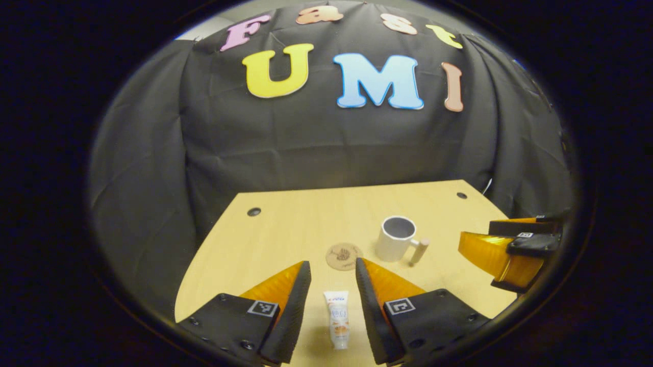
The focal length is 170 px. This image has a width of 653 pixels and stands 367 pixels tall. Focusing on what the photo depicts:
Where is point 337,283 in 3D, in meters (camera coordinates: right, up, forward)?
(0.023, -0.239, 0.288)

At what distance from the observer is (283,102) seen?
2.098 ft

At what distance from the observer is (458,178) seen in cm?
79.6

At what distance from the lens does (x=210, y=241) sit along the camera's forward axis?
383 millimetres

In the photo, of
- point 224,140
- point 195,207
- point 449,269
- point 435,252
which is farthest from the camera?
point 195,207

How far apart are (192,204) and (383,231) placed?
112.2 centimetres

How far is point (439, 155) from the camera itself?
72.2cm

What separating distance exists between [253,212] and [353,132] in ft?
1.877

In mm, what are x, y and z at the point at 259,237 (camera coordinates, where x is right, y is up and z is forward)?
(-196, -171, 420)

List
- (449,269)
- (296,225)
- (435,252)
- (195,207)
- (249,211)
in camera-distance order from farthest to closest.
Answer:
(195,207)
(249,211)
(296,225)
(435,252)
(449,269)

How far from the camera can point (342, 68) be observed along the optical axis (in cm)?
53.8

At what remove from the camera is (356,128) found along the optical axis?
68.9 centimetres

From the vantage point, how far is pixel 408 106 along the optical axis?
23.90 inches

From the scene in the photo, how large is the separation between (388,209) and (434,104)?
64.2 cm

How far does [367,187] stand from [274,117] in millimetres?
565

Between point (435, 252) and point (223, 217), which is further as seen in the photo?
point (223, 217)

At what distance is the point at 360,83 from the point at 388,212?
24.64 inches

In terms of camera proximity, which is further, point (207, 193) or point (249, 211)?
point (207, 193)

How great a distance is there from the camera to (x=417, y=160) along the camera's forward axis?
747 millimetres

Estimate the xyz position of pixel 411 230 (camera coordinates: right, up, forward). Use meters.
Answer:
(0.188, -0.112, 0.311)

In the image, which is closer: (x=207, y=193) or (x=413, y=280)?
(x=413, y=280)

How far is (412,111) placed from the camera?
61.4 cm

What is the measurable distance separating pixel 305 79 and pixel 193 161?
852 millimetres
